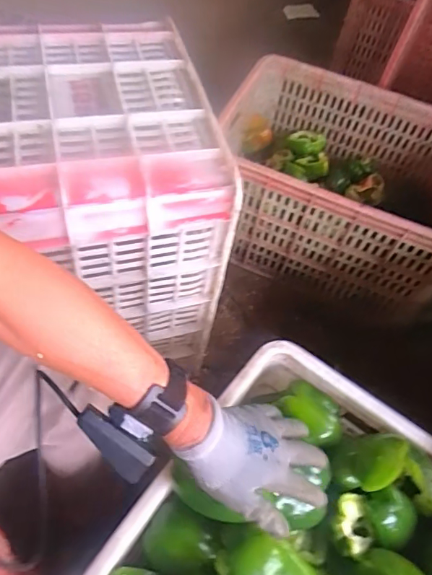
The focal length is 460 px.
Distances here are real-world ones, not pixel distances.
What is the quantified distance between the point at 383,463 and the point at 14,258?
1.454 feet

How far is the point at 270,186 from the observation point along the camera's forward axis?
862 mm

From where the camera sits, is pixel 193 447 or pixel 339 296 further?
pixel 339 296

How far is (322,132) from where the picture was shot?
1241 mm

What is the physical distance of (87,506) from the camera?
66.2 centimetres

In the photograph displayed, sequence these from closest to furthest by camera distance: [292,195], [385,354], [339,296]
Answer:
[292,195] < [339,296] < [385,354]

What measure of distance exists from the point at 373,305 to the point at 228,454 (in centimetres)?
72.7

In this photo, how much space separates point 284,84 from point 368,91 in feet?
0.75

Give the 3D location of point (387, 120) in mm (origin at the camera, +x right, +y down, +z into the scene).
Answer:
(413, -406, 1125)

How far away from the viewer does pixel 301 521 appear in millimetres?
501

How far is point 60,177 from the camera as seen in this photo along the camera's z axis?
1.393ft

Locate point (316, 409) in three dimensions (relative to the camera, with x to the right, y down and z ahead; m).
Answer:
(0.120, 0.147, 0.570)

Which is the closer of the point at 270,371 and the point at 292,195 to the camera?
the point at 270,371

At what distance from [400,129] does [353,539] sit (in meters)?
0.95

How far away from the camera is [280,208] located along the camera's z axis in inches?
35.28

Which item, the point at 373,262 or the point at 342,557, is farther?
the point at 373,262

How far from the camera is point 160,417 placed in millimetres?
344

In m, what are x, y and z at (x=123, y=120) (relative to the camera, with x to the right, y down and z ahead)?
(-0.097, -0.174, 0.475)

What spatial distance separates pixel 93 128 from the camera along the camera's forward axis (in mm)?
480

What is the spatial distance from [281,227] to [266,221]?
0.03 m

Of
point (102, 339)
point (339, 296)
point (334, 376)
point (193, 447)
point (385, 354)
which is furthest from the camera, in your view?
point (385, 354)

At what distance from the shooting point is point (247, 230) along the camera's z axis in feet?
3.26

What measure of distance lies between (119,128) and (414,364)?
3.015 feet
